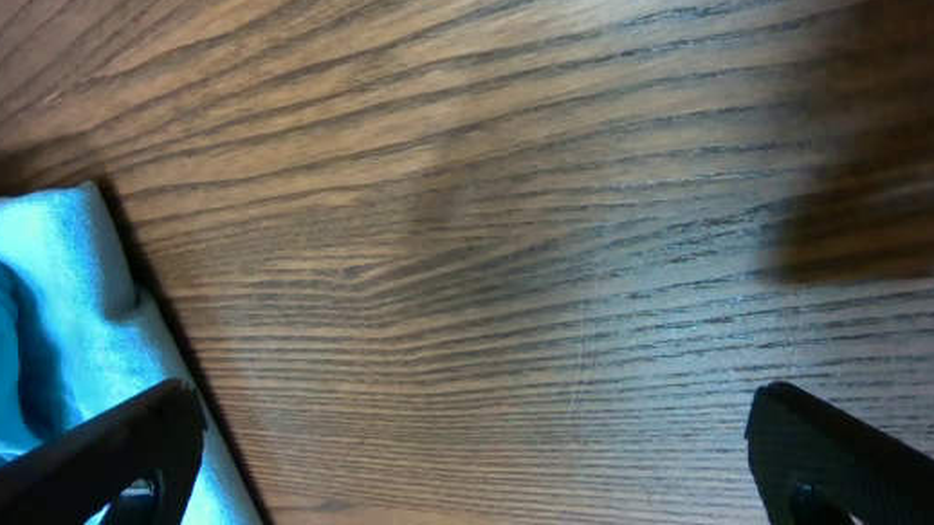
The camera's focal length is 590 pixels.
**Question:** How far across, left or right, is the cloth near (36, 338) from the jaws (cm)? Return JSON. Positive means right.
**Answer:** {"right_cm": -16.5}

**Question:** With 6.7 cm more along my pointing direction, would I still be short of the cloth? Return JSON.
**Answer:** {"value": true}

